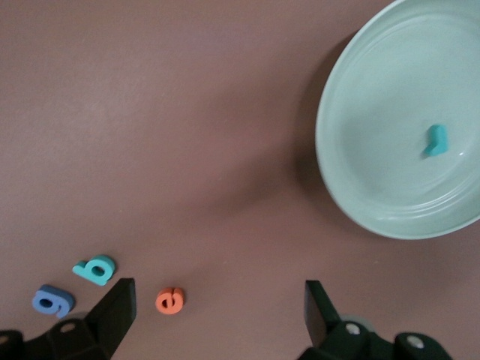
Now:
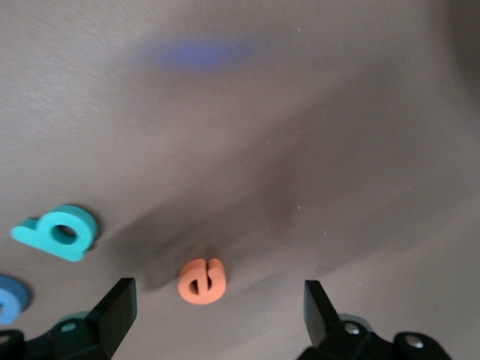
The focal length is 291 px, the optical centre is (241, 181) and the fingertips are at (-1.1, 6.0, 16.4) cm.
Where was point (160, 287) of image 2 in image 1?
[145, 303]
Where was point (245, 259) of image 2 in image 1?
[195, 289]
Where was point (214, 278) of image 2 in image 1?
[176, 299]
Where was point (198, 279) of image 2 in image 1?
[167, 299]
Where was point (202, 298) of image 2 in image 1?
[168, 310]
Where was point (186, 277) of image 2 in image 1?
[160, 298]
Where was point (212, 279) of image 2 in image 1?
[175, 299]
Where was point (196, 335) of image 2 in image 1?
[165, 333]
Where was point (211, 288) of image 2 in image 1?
[174, 305]
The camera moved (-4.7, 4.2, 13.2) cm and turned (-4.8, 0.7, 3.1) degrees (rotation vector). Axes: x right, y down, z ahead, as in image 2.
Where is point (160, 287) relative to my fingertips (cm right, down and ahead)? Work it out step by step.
In image 1: (145, 303)
Lens distortion: small
Corrected for the turn = (145, 303) rotated by (4.8, -0.7, -3.1) degrees = (150, 281)
Parallax in x = 150 − 160 = -10 px
Pixels from centre = 150 − 241 = -91 px
Depth = (focal length × move right − pixels from centre × move ahead) ÷ parallax = (291 × (-4.7) − (-91) × 13.2) ÷ (-10) = (-1367.7 − (-1201.2)) ÷ (-10) = -166.5 ÷ (-10) = 16.6 cm
Right of the camera = (x − centre x) × depth ÷ focal length = (160 − 241) × 16.6 ÷ 291 = -4.6 cm
Down from the camera = (y − centre y) × depth ÷ focal length = (287 − 181) × 16.6 ÷ 291 = 6.0 cm
From the fingertips = (right, down, depth) − fingertips = (-4.6, 6.0, 16.6) − (-1.1, 6.0, 16.4) = (-3.5, 0.0, 0.2) cm
Between the fingers? maybe
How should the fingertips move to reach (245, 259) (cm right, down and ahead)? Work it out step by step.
In image 1: (195, 289)
Lens distortion: small
Corrected for the turn = (195, 289) rotated by (4.8, -0.7, -3.1) degrees = (198, 265)
Parallax in x = 198 − 245 = -47 px
Pixels from centre = 198 − 241 = -43 px
Depth = (focal length × move right − pixels from centre × move ahead) ÷ parallax = (291 × (-4.7) − (-43) × 13.2) ÷ (-47) = (-1367.7 − (-567.6)) ÷ (-47) = -800.1 ÷ (-47) = 17.0 cm
Right of the camera = (x − centre x) × depth ÷ focal length = (245 − 241) × 17.0 ÷ 291 = 0.2 cm
Down from the camera = (y − centre y) × depth ÷ focal length = (259 − 181) × 17.0 ÷ 291 = 4.6 cm
From the fingertips = (right, down, depth) − fingertips = (0.2, 4.6, 17.0) − (-1.1, 6.0, 16.4) = (1.3, -1.4, 0.6) cm
Between the fingers? maybe
